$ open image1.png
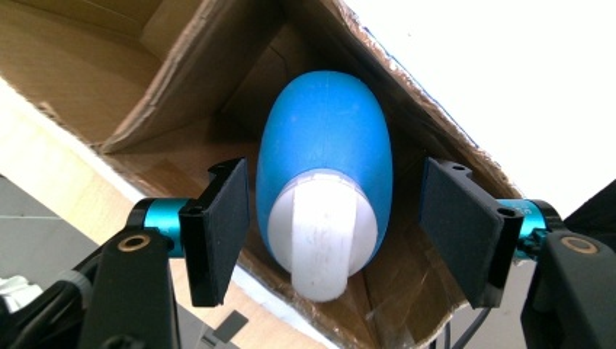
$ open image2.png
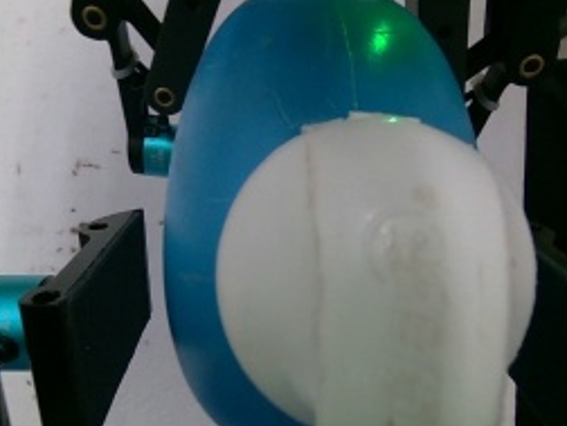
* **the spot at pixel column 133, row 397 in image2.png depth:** 10.0 in
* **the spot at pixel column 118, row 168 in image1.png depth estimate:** 4.9 in
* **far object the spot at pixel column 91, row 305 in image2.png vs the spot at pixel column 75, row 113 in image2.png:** The spot at pixel column 75, row 113 in image2.png
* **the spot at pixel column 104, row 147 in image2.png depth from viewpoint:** 10.3 in
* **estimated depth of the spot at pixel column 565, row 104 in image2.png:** 16.1 in
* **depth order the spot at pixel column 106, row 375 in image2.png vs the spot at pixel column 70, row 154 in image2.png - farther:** The spot at pixel column 70, row 154 in image2.png
